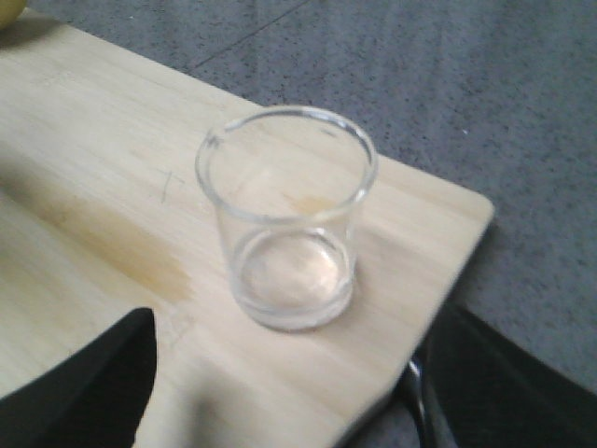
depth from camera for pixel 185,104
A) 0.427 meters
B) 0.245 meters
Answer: B
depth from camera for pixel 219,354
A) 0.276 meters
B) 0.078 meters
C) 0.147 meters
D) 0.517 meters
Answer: C
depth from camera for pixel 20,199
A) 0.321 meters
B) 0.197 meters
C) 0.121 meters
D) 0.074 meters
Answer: B
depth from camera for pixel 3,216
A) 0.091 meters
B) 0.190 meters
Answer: B
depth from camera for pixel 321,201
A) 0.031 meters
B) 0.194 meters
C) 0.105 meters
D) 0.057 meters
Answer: B
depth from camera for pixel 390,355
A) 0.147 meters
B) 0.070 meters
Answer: A
